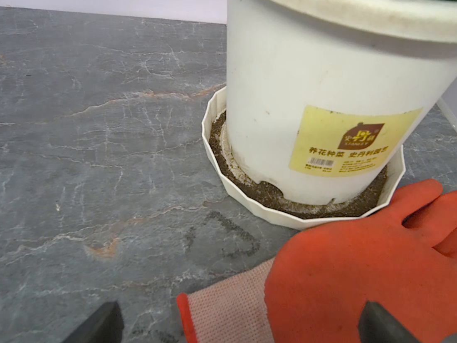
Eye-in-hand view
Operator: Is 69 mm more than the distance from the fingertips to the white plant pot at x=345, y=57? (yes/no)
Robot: No
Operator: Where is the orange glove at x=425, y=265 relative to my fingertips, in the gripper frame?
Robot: 111 mm right, then 40 mm down, then 58 mm forward
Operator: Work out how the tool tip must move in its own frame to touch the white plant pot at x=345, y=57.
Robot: 44 mm right, then 70 mm up, then 56 mm forward
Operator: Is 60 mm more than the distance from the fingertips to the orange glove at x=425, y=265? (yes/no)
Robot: No
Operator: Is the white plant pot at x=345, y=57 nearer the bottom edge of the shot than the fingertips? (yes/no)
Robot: No
